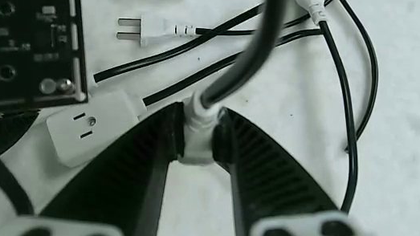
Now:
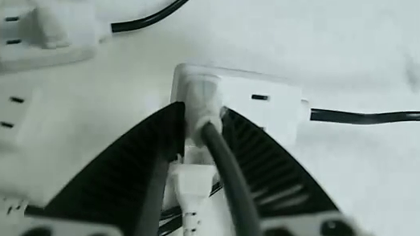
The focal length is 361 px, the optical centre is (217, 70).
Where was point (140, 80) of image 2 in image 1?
out of view
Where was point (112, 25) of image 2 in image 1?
out of view
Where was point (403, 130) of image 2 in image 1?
out of view
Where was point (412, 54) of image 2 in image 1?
out of view
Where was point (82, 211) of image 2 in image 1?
on the gripper
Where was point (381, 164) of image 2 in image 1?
out of view
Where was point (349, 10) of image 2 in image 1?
out of view
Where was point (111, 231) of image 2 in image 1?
on the gripper
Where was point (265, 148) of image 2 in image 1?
on the gripper
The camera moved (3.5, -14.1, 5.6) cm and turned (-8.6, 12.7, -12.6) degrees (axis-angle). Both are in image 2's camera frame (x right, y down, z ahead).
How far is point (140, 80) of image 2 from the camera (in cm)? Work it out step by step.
Match in image 1: out of view, so can't triangulate
Estimated depth ≈ 21.1 cm
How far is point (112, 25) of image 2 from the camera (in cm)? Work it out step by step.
Match in image 1: out of view, so can't triangulate
Estimated depth ≈ 20.7 cm
